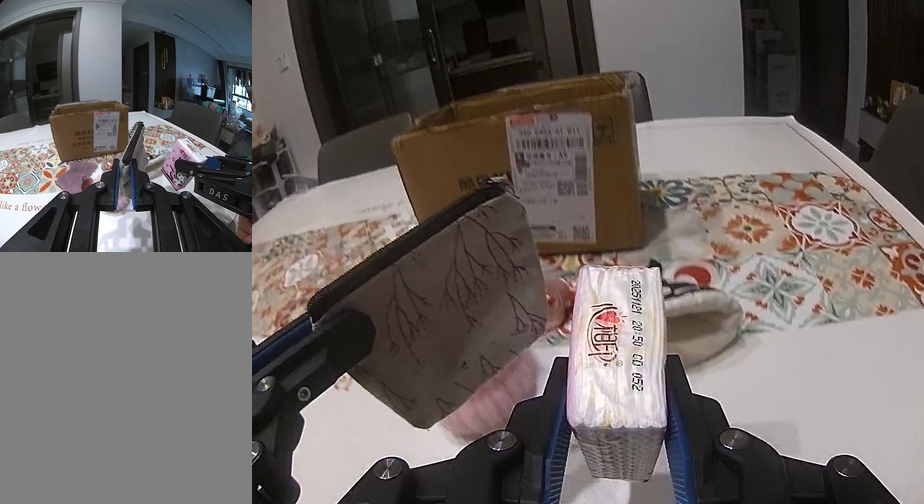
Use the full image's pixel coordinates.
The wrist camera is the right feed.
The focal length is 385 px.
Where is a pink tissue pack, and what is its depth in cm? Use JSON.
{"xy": [617, 361], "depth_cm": 9.5}
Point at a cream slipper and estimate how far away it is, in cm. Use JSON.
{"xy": [704, 330], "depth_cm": 25.7}
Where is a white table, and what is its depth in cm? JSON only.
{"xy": [890, 398], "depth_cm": 20.1}
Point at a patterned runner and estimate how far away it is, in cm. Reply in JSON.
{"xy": [815, 236], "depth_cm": 36.2}
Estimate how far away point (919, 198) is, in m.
0.408
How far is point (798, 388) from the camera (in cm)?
22.6
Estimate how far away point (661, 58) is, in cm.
136.7
